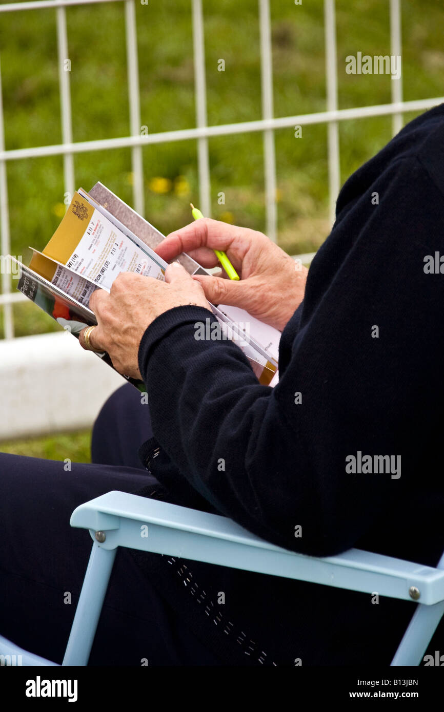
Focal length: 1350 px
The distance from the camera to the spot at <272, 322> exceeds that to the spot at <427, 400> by 0.33 metres.
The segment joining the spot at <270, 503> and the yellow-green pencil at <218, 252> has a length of 0.39 metres.
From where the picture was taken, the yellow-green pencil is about 1.31 metres away.
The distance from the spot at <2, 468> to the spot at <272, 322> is 0.29 metres.
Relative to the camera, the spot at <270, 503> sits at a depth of 0.98 metres.
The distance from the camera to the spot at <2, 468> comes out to 1.20 metres.
